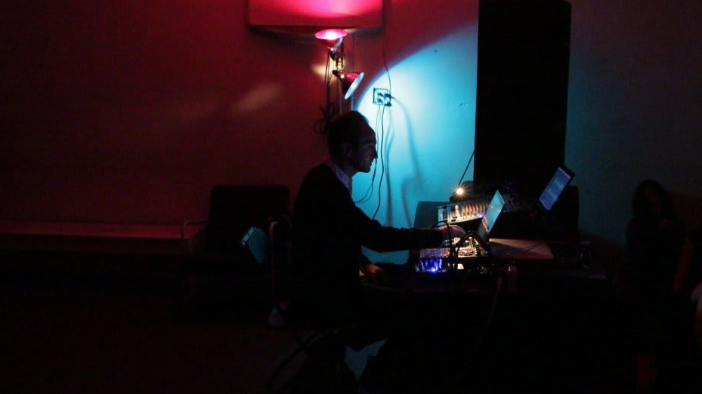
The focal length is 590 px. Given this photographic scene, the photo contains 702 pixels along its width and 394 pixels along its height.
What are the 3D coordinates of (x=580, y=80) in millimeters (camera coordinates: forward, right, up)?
(3662, 1466, 746)

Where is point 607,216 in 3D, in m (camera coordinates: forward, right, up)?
(3.73, 1.66, -0.13)

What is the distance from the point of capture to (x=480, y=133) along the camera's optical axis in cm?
305

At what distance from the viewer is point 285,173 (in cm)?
432

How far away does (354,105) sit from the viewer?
13.6 ft

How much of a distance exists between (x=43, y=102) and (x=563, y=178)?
153 inches

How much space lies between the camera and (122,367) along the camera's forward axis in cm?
307

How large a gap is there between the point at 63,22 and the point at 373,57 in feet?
7.55

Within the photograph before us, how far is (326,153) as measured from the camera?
420 cm

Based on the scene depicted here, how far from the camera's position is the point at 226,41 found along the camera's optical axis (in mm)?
4245

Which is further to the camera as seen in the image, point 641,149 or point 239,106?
point 239,106

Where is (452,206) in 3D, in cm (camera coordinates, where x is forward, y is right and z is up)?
(282, 49, -4)

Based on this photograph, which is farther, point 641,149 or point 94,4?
point 94,4

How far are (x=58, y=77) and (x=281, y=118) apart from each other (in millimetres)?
1703

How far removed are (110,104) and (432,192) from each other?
244 cm

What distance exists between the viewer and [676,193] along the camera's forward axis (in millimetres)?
3589

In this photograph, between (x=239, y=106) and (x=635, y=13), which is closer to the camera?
(x=635, y=13)

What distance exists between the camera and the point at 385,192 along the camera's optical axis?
13.8ft

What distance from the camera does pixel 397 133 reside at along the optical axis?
4085mm

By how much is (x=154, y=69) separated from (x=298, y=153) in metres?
1.21

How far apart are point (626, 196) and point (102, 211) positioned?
3738 millimetres
